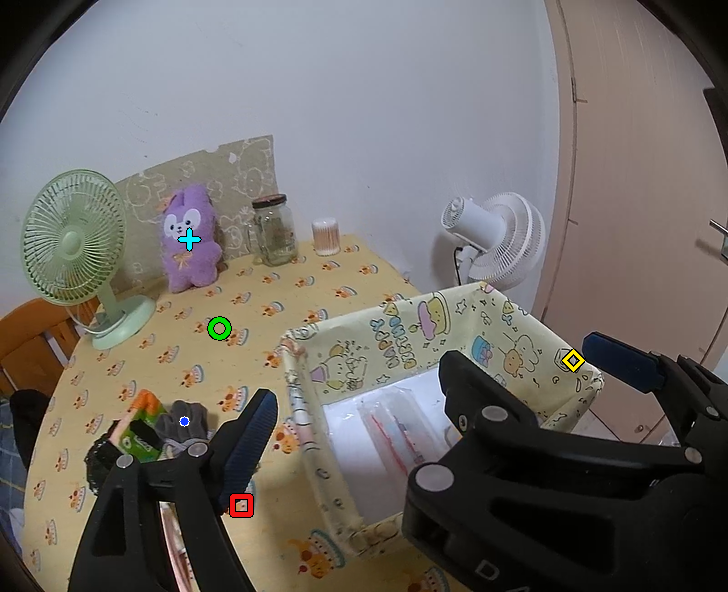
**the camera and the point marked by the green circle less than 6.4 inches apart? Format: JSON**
{"answer": false}

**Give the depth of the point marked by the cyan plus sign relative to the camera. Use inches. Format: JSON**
{"answer_in": 18.2}

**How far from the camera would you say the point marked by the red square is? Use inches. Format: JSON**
{"answer_in": 7.0}

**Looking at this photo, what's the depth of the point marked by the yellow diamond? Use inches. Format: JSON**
{"answer_in": 6.5}

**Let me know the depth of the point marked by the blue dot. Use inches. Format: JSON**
{"answer_in": 7.8}

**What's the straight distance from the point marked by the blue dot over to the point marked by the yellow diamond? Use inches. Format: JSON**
{"answer_in": 12.6}

